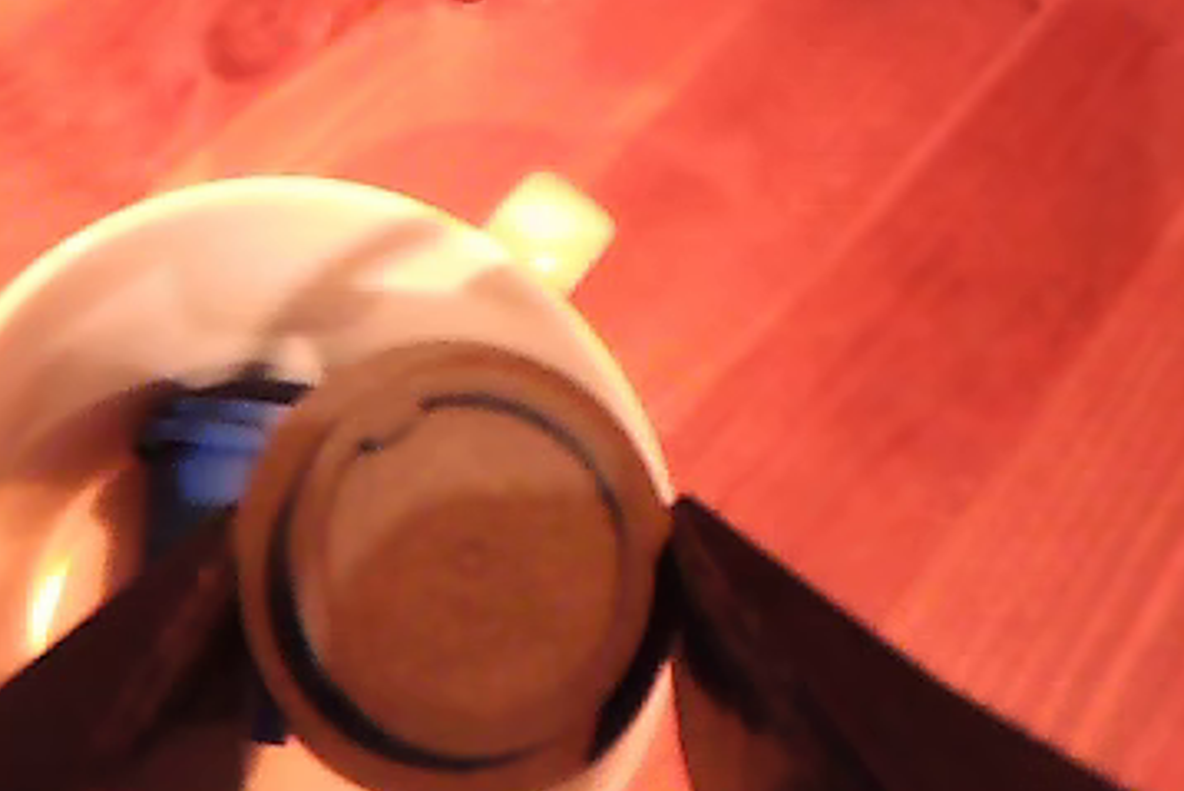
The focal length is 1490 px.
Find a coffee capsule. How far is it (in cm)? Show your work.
Pixel: (458, 557)
Opposite edges: (244, 605), (666, 540)
Span in the image = sqrt((666 - 244)^2 + (605 - 540)^2) = 427 px
Real span ≈ 3.3 cm
Depth = focal length * real span / span in the image = 1490 * 3.3 / 427 = 11.5 cm
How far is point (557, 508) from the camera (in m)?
0.116
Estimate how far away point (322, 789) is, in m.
0.210
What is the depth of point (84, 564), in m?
0.211
